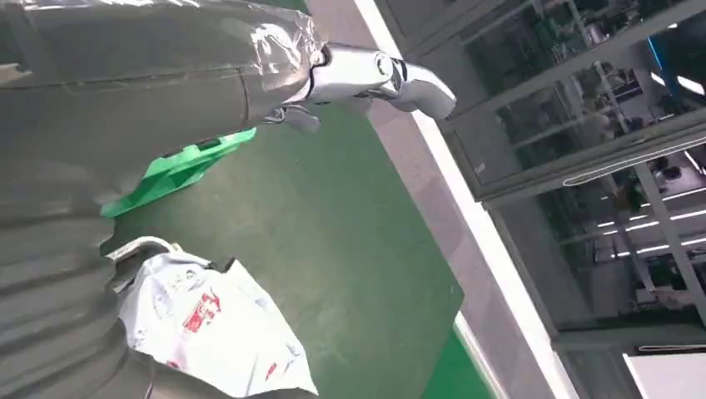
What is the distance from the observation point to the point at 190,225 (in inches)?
15.03

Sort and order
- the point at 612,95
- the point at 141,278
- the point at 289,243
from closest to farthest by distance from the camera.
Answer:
1. the point at 141,278
2. the point at 289,243
3. the point at 612,95

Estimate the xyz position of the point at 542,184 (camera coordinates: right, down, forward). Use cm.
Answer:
(123.3, -10.7, 237.8)

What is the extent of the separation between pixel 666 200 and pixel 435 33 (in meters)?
1.755

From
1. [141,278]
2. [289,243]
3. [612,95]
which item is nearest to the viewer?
[141,278]

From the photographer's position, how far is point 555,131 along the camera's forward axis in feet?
7.423

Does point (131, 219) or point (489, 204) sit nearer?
point (131, 219)

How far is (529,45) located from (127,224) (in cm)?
243.3

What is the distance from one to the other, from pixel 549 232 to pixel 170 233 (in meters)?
2.666

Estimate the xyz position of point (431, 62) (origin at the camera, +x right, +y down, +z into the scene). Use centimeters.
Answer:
(51.0, -96.5, 247.7)

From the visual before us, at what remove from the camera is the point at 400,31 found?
8.128 ft

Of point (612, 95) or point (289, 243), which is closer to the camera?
point (289, 243)

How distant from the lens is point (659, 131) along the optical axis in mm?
1959

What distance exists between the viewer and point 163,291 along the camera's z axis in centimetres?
25.9

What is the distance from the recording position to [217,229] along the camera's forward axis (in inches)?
15.88

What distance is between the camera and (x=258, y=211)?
1.474ft

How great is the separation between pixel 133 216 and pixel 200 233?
0.066 meters

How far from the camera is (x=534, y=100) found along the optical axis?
2260mm

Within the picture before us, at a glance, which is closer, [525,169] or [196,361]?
[196,361]

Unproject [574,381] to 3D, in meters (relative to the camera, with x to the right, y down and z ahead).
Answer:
(1.696, 1.428, 2.771)

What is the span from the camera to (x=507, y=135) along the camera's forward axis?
242.1 cm

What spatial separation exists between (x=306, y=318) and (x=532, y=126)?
2314 millimetres

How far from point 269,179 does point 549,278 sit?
2728 mm
